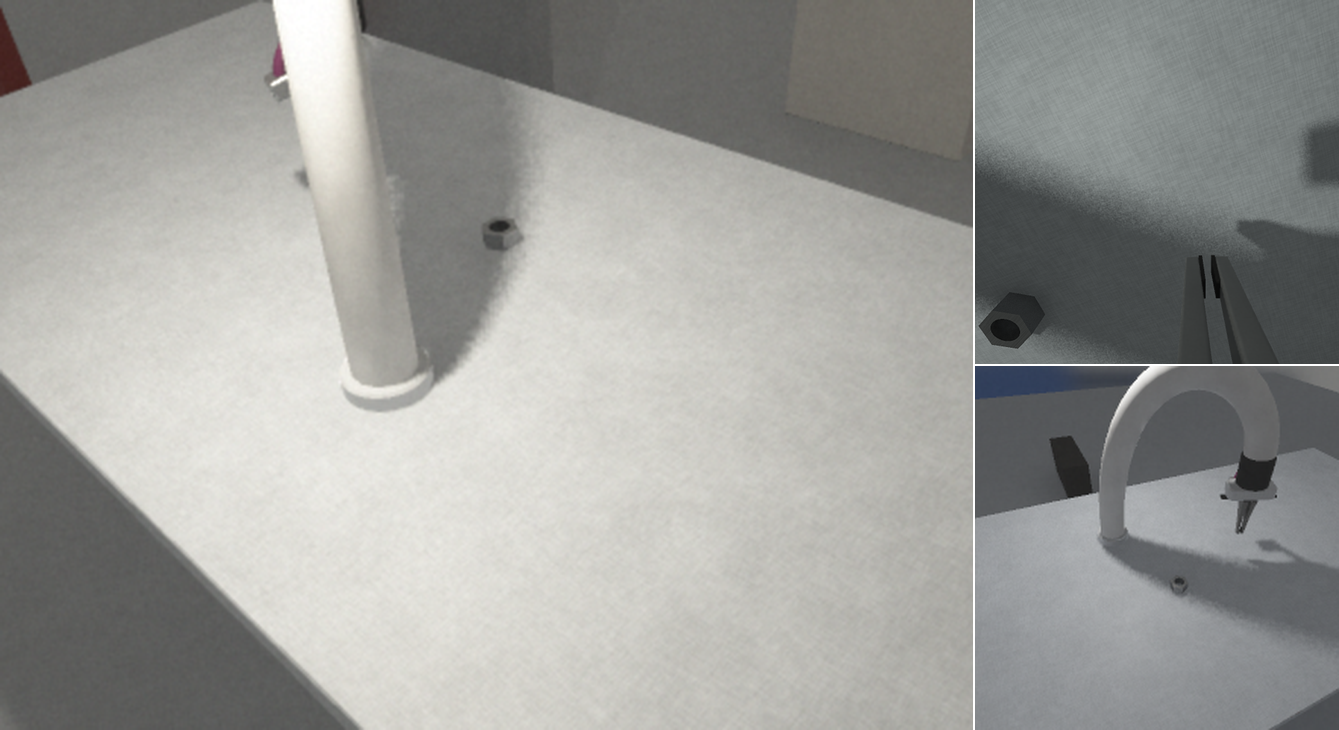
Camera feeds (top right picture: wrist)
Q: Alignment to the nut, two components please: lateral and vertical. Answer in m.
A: 0.151 to the left, 0.092 down
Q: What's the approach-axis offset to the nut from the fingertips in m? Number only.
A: 0.061
